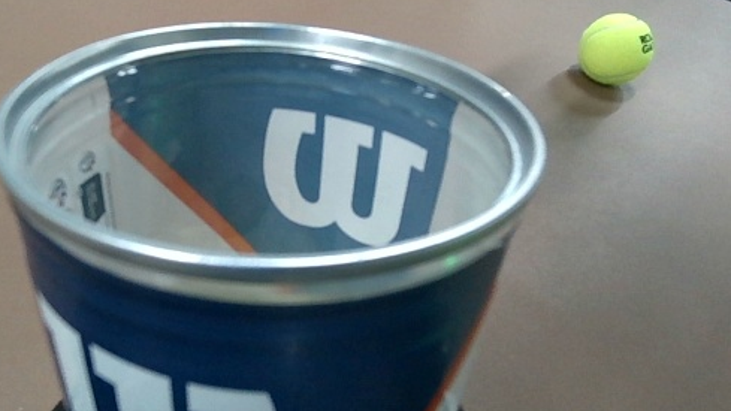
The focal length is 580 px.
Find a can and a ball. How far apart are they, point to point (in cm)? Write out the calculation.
Can: at (271, 274), depth ≈ 7.0 cm
Ball: at (615, 50), depth ≈ 54.7 cm
Offset across the image ≈ 33.1 cm
Depth offset = 54.7 - 7.0 = 47.7 cm
Total distance = √(offset across the image² + depth offset²) = √(33.1² + 47.7²) = 58.1 cm
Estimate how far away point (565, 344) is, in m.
0.323
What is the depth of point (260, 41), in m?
0.135
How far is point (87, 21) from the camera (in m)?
0.515
